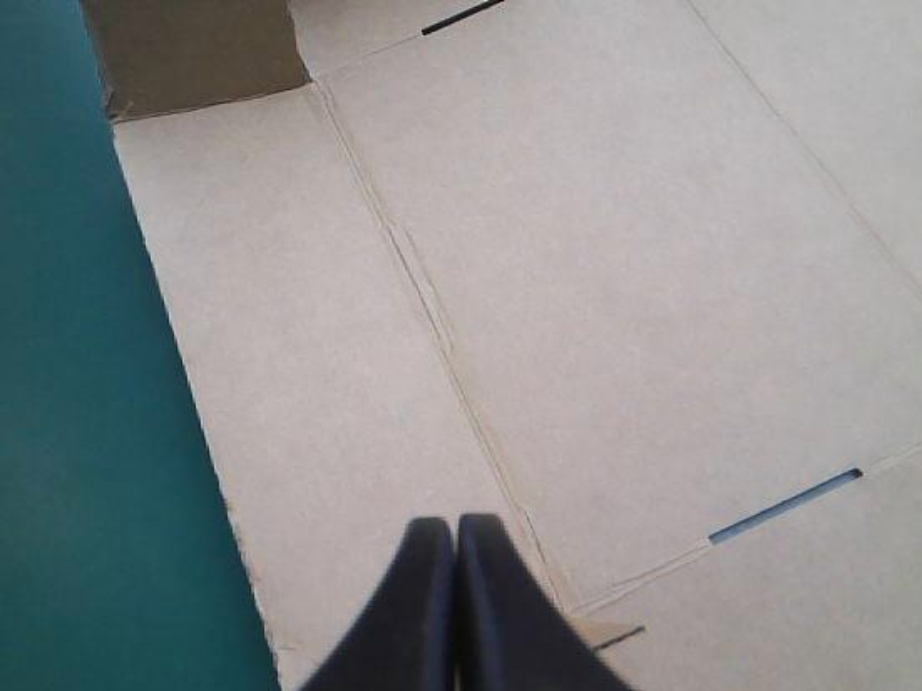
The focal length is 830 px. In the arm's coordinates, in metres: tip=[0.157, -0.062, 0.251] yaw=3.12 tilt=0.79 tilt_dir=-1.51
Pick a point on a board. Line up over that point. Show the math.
Board: pixel (673, 301)
Where the gripper would land: (505, 668)
Gap right in the image ≈ 0.076 m
Gap up in the image ≈ 0.136 m
Image right, in the arm's axes = (cos(yaw), sin(yaw)) = (cos(3.12), sin(3.12)) = (-1.000, 0.022)
Image up, in the arm's axes = (-sin(yaw), cos(yaw)) = (-0.022, -1.000)
Move = gap right * image right + gap up * image up = 0.076 * (-1.000, 0.022) + 0.136 * (-0.022, -1.000) = (-0.079, -0.134) m
Target = tip + move = (0.157, -0.062) + (-0.079, -0.134) = (0.078, -0.196) m
Length of the move = sqrt((-0.079)^2 + (-0.134)^2) = 0.156 m
Already lined up (within 0.02 m)? 0.156 >= 0.02, so no
